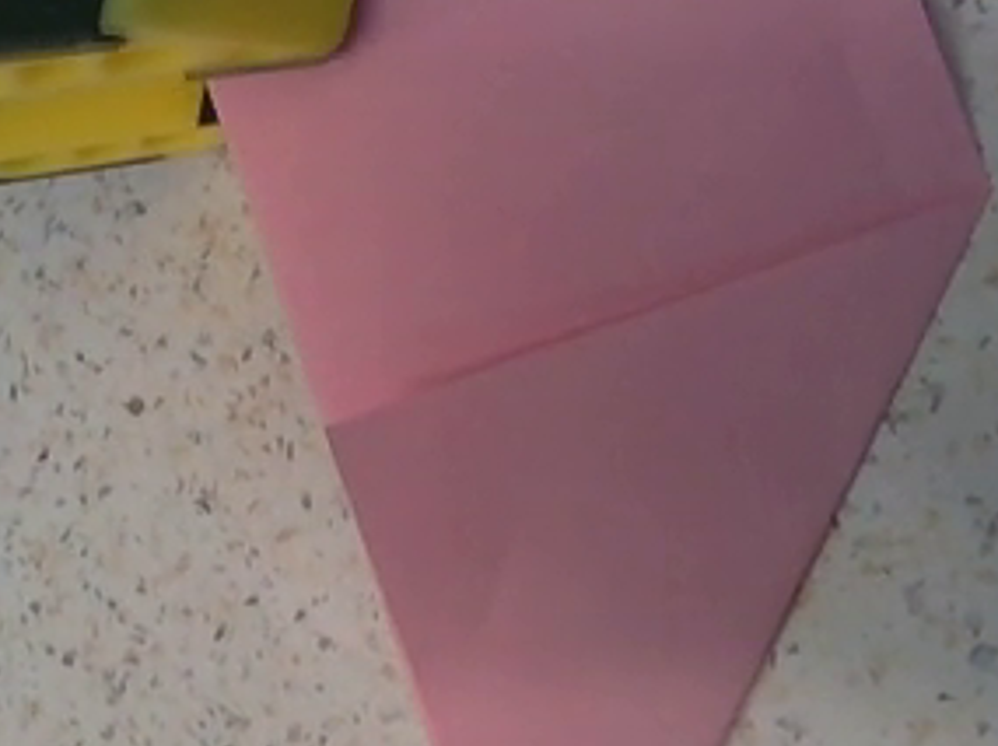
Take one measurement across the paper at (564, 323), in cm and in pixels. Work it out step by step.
Real size ≈ 9.8 cm
Opposite edges: (318, 406), (986, 183)
Size in pixels = √((986 - 318)² + (406 - 183)²) = 704 px
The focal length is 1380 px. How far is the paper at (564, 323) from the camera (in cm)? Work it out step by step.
Distance from the camera = focal length · real size / size in pixels = 1380 · 9.8 / 704 = 19.2 cm
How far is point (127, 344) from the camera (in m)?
0.248
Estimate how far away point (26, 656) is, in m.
0.250
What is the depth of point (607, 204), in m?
0.193
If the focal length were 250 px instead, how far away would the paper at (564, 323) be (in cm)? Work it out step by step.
Distance from the camera = focal length · real size / size in pixels = 250 · 9.8 / 704 = 3.5 cm
